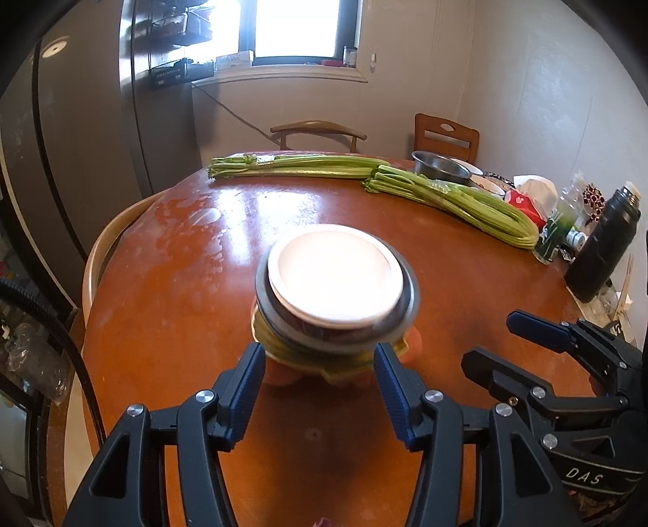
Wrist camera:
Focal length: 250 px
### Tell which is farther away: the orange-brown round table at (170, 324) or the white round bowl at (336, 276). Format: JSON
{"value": "orange-brown round table"}

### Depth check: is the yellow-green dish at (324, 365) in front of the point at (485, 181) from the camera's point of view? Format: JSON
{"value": true}

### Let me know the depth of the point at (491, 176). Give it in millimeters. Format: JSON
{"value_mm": 610}

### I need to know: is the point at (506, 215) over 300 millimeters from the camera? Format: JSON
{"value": true}

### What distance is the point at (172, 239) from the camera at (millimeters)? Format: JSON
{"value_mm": 347}

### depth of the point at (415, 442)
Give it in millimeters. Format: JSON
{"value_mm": 62}

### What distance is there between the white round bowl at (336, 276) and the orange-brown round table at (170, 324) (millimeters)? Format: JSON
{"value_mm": 198}

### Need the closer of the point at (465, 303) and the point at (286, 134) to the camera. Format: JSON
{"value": "point at (465, 303)"}

